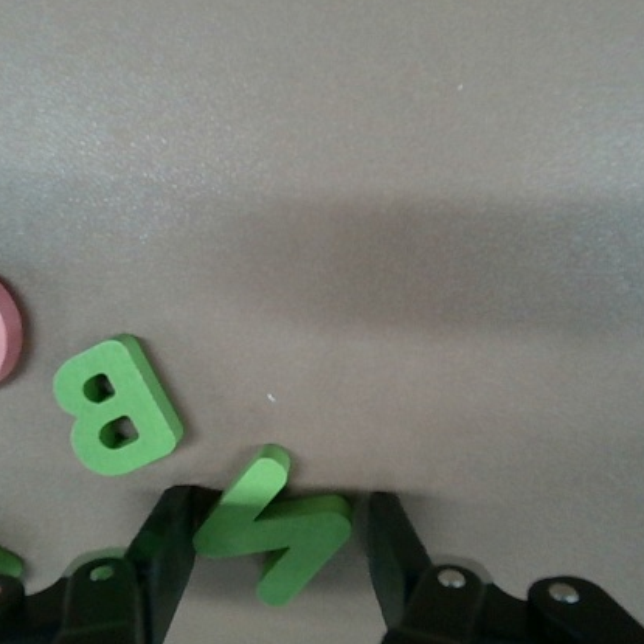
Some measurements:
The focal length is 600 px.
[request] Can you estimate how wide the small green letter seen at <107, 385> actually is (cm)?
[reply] Best guess: 2.4 centimetres.
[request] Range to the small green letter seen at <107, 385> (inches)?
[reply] The depth is 5.9 inches.
